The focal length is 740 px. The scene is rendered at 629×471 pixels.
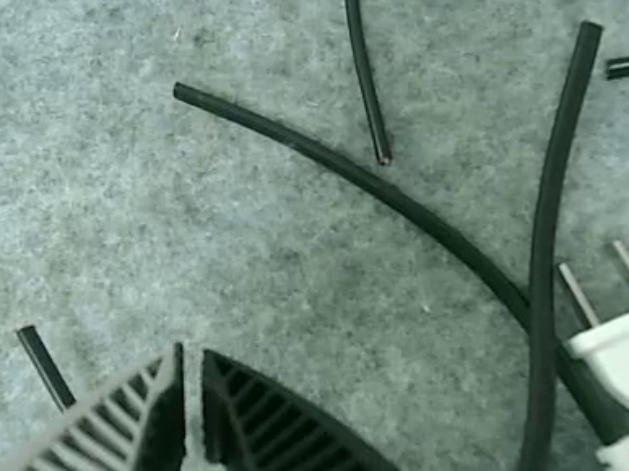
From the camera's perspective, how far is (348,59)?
169 millimetres

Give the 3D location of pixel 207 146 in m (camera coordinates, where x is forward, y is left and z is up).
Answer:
(0.168, 0.025, 0.020)

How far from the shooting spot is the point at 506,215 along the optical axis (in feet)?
0.525

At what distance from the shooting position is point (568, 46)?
0.166 meters

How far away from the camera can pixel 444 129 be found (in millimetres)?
165

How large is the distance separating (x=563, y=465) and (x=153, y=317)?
90 millimetres

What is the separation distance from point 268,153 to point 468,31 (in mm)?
52

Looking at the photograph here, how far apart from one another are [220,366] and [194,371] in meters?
0.037

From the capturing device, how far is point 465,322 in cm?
15.7

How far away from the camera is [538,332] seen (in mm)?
152

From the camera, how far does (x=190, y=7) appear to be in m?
0.175

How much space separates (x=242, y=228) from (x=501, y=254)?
0.182 ft

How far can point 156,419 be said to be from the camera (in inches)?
4.09

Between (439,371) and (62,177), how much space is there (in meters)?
0.096

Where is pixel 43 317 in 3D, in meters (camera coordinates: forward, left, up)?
(0.164, 0.062, -0.019)

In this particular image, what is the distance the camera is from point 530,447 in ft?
0.489

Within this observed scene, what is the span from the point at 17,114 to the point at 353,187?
8.3cm

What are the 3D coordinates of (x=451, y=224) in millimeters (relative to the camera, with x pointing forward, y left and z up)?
(161, -29, 2)
